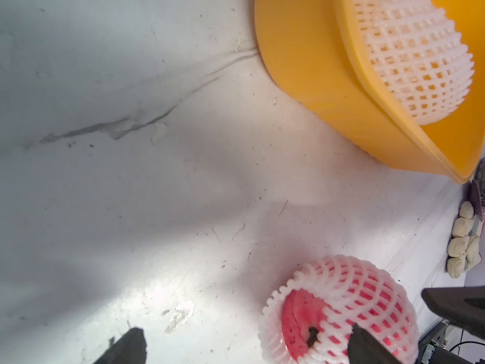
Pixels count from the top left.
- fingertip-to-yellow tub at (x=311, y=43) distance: 12 centimetres
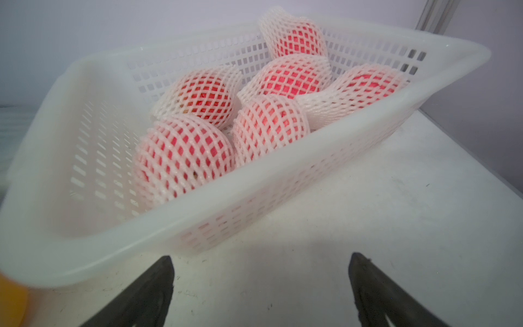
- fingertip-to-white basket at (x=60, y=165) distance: 12 centimetres
